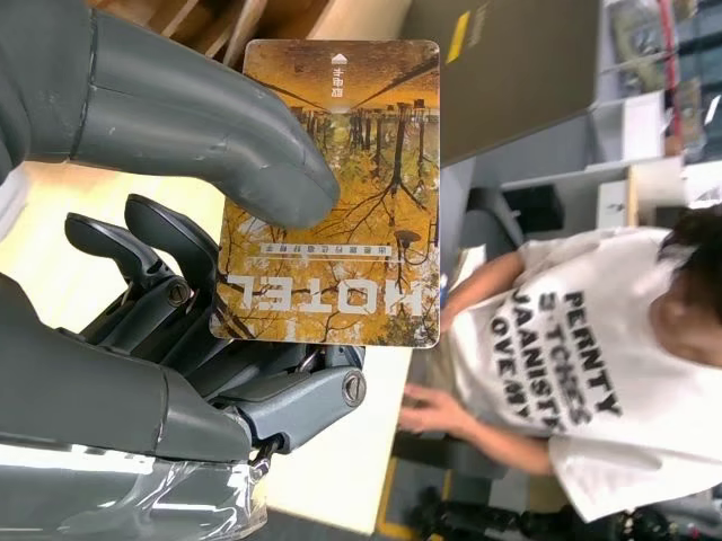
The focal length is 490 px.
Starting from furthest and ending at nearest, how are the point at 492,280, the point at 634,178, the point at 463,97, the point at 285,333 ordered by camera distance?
the point at 634,178
the point at 492,280
the point at 463,97
the point at 285,333

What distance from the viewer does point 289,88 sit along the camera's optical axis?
0.425 ft

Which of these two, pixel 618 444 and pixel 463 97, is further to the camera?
pixel 618 444

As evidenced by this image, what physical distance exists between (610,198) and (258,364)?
3.092 meters

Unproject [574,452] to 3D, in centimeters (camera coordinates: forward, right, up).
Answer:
(83.7, 35.5, -30.5)

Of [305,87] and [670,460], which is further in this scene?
[670,460]

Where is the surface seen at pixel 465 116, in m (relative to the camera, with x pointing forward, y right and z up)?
(0.446, 0.092, 0.138)

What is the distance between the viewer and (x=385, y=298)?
12.1cm

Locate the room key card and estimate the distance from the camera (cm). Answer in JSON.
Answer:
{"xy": [366, 214], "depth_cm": 12.3}

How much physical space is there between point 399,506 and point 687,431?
5.062 ft

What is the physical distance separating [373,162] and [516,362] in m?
0.876

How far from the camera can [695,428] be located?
0.744 m

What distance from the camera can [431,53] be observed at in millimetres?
130

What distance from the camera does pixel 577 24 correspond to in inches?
15.74

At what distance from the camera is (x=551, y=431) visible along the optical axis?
2.842 feet

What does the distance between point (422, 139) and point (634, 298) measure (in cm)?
82.1

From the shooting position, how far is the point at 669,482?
29.95 inches

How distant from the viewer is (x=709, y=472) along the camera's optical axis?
736 mm
